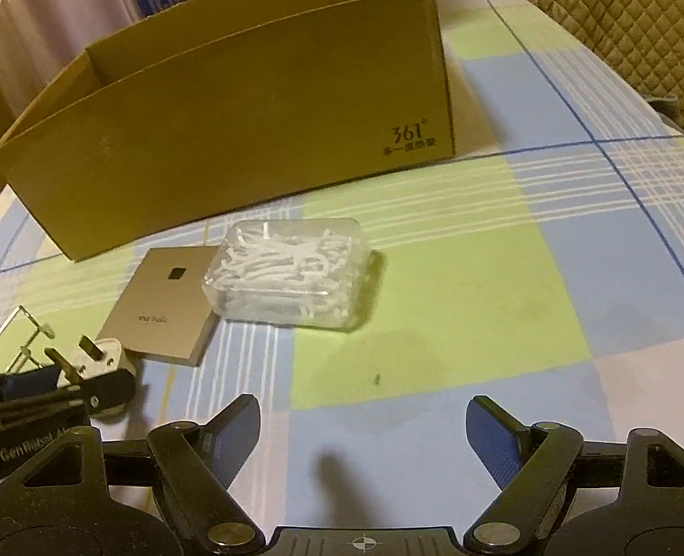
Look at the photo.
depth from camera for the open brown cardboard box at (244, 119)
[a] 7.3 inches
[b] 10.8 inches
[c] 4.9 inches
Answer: b
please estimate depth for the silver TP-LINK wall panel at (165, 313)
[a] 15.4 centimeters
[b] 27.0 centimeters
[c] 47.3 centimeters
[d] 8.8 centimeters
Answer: b
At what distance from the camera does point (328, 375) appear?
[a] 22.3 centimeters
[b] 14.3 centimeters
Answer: a
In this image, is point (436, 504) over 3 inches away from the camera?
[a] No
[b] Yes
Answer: b
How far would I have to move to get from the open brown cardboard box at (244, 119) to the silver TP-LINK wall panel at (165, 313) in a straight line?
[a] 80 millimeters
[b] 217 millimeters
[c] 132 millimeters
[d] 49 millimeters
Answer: c
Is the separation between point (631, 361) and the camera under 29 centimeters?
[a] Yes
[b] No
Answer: a
